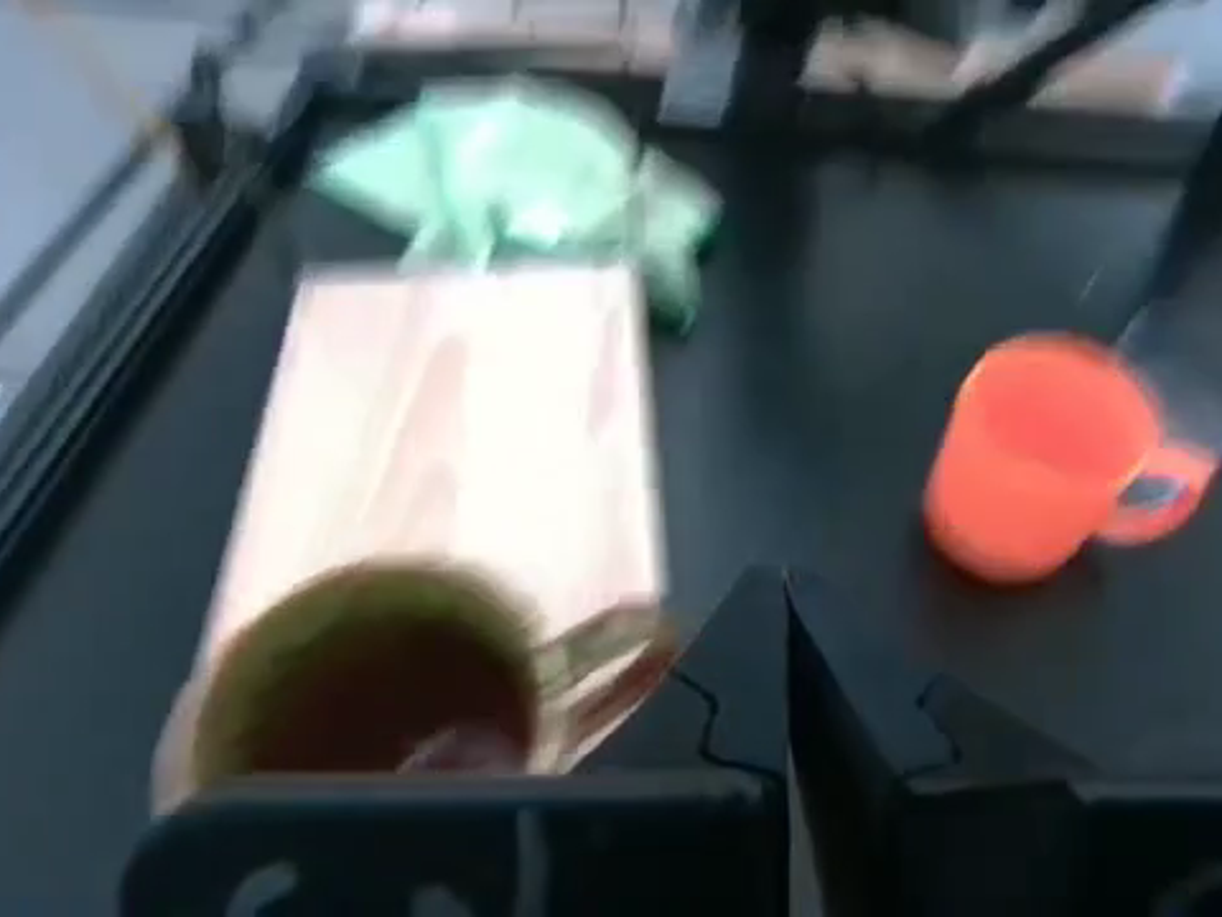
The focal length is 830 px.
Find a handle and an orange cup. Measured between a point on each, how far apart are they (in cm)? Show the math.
Handle: pixel (630, 627), depth ≈ 25.1 cm
Orange cup: pixel (1052, 436), depth ≈ 41.1 cm
Offset in the image plane ≈ 20.6 cm
Depth offset = 41.1 - 25.1 = 16.0 cm
Total distance = √(offset in the image plane² + depth offset²) = √(20.6² + 16.0²) = 26.1 cm
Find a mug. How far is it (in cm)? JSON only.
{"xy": [398, 673], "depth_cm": 27.4}
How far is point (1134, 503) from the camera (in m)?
0.43
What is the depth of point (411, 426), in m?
0.41
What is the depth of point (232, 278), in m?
0.53
